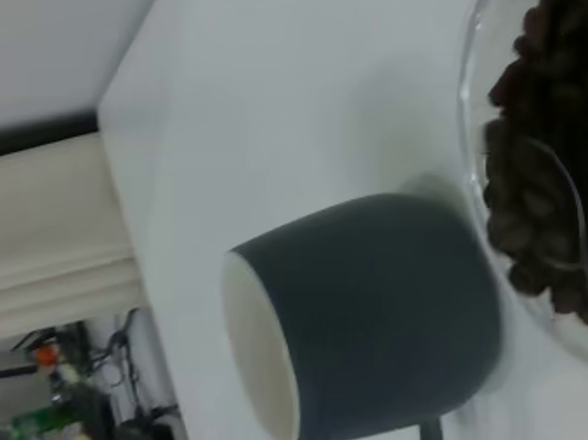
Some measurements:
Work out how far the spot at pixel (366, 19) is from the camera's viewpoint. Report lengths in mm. 434
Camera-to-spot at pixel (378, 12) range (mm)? 423
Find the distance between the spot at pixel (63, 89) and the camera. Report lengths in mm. 888
